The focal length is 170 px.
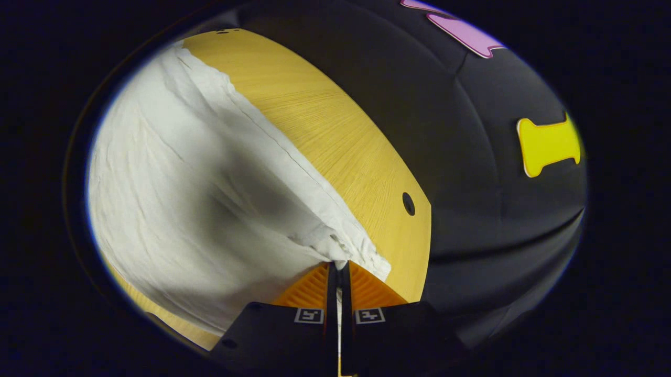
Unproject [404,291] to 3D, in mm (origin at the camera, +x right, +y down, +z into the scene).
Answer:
(105, 174, 203)

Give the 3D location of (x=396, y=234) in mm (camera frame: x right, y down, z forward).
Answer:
(95, 75, 248)

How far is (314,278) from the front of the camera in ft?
0.36

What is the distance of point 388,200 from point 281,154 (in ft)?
0.64

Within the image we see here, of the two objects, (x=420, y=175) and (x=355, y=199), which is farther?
(x=420, y=175)

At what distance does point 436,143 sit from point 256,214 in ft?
1.31

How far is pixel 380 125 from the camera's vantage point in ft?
1.26

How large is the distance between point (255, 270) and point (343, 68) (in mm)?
494

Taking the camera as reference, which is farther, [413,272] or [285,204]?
[413,272]

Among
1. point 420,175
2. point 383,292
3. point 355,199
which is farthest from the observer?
point 420,175

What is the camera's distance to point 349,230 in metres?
0.17

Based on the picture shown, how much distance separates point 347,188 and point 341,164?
40mm

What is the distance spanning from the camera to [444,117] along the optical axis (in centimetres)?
28.5

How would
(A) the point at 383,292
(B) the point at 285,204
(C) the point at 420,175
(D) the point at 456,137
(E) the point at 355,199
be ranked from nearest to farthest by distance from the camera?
(A) the point at 383,292, (B) the point at 285,204, (E) the point at 355,199, (D) the point at 456,137, (C) the point at 420,175

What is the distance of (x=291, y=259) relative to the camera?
0.398 ft

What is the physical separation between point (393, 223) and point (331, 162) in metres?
0.15

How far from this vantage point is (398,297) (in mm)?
77

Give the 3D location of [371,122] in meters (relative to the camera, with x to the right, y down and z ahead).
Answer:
(0.088, -0.199, 0.383)

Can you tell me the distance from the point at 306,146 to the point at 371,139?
195 mm

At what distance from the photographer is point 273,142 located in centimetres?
15.2

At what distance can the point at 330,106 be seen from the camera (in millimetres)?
279

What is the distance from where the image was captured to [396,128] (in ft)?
1.20

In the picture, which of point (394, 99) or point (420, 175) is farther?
point (420, 175)
